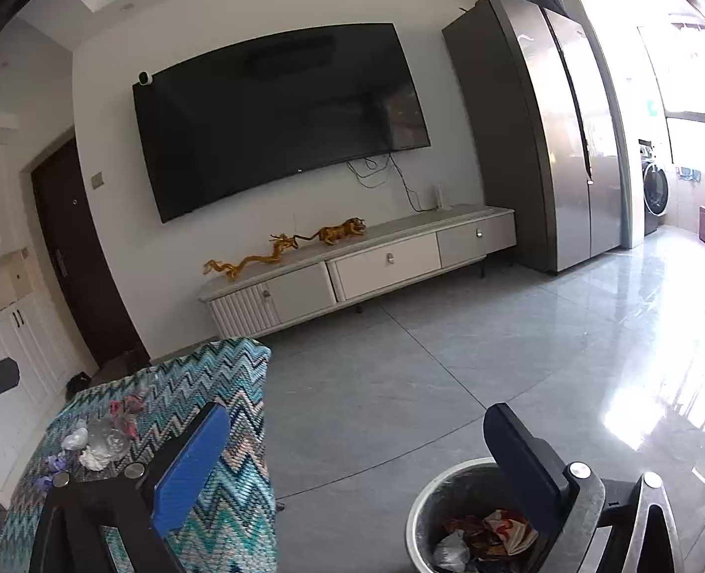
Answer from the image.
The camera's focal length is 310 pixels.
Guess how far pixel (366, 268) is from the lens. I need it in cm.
About 155.9 cm from the camera.
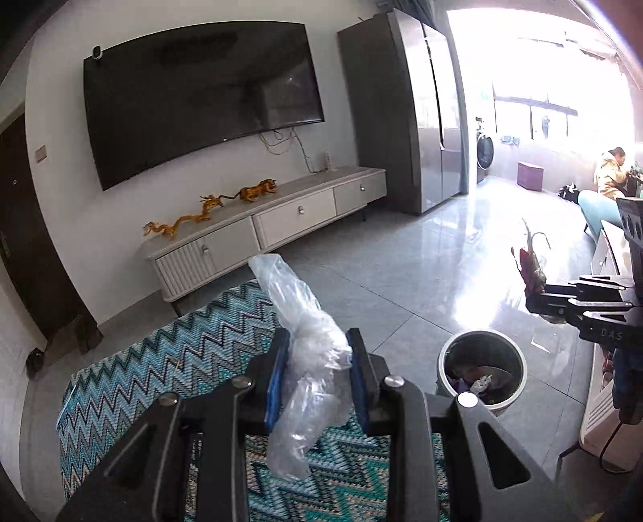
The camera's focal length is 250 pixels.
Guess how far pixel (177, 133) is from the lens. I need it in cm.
About 108.3 cm from the camera.
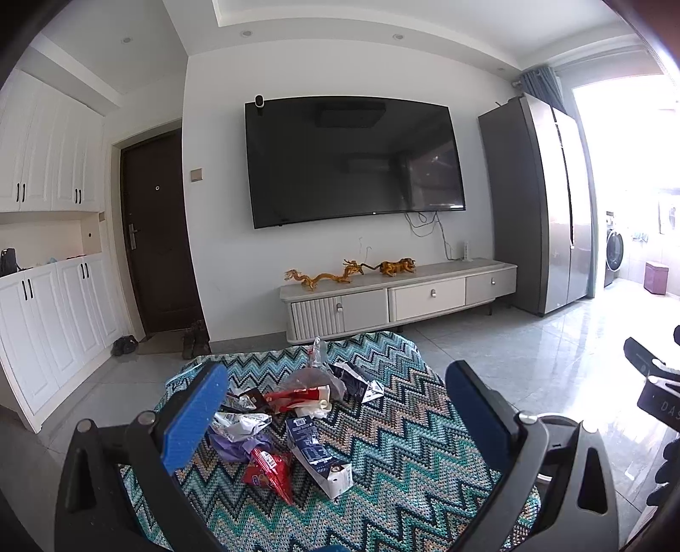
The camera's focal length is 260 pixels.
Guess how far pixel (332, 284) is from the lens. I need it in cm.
About 164.3 cm from the camera.
